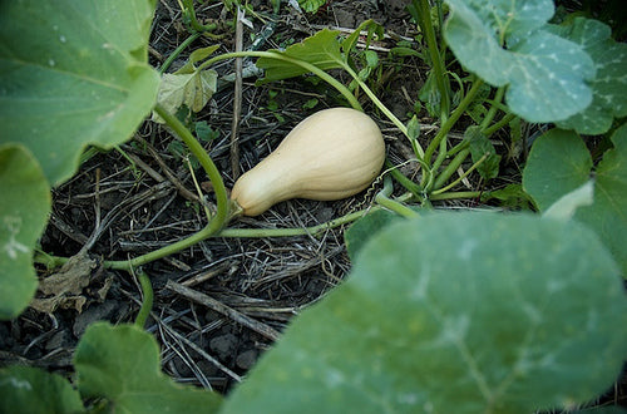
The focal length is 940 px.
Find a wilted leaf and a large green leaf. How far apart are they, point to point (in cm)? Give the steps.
Wilted leaf: at (65, 286), depth ≈ 119.1 cm
Large green leaf: at (556, 167), depth ≈ 117.1 cm
Difference in the image plane ≈ 63.6 cm
Depth difference = 119.1 - 117.1 = 2.0 cm
Total distance = √(difference in the image plane² + depth difference²) = √(63.6² + 2.0²) = 63.6 cm
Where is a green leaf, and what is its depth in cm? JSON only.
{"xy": [306, 53], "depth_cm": 129.2}
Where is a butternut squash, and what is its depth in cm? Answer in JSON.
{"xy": [315, 162], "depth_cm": 129.9}
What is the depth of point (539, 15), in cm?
107.9
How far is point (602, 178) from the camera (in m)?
1.170
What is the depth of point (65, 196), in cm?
130.4
